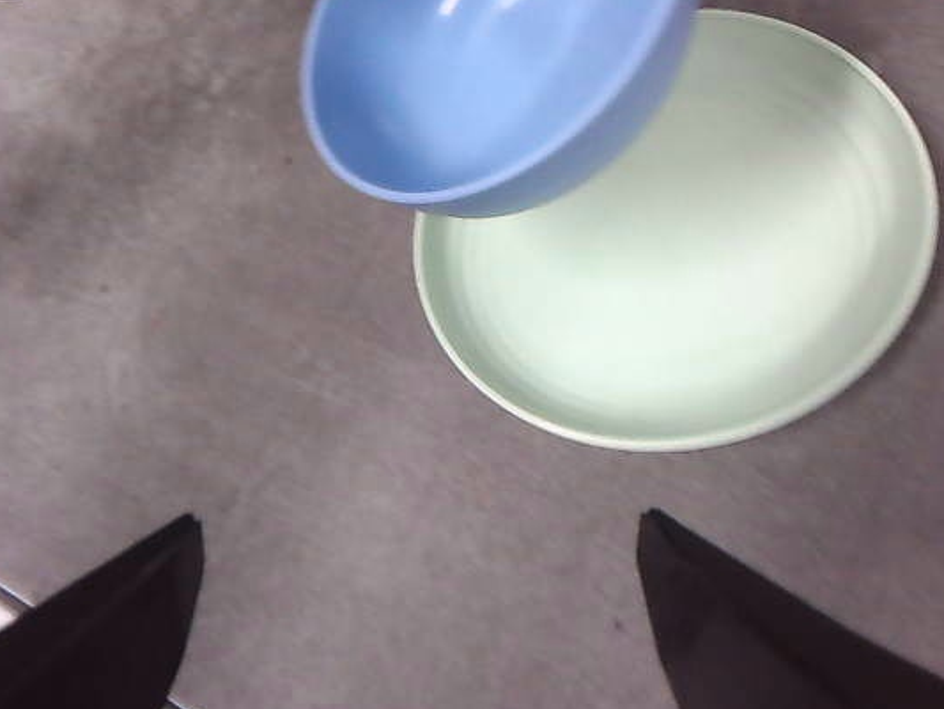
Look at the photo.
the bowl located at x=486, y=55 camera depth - 0.301 metres
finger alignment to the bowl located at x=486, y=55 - right by 0.025 metres / up by 0.065 metres
